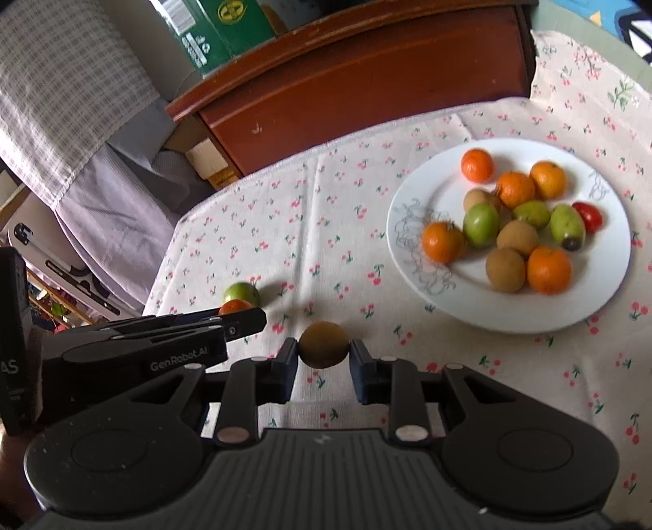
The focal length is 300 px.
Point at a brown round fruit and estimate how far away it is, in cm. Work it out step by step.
Location: (324, 345)
Edges: (324, 321), (324, 368)
Size in pixels = 368 − 321 = 47 px
Actual size ≈ 2.2 cm
Depth = focal length × actual size ÷ size in pixels = 300 × 2.2 ÷ 47 = 14.0 cm
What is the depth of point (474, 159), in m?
0.222
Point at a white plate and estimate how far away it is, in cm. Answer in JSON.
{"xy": [428, 212], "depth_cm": 23.8}
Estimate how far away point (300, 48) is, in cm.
26.2
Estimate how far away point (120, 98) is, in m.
0.431
